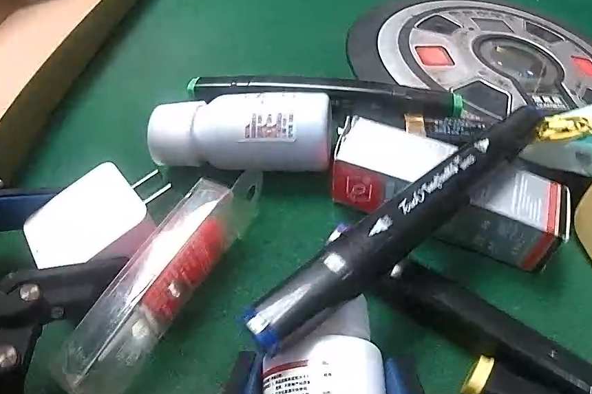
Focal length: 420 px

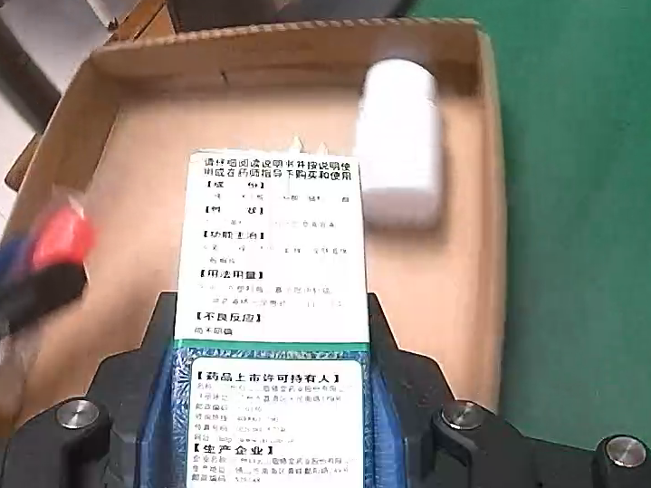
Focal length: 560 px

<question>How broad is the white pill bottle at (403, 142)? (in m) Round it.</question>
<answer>0.03 m</answer>
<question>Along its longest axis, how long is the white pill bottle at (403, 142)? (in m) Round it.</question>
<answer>0.07 m</answer>
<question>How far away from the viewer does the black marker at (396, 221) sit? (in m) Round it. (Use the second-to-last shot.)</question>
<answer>0.12 m</answer>
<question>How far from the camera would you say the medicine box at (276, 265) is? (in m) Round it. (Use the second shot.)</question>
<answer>0.11 m</answer>
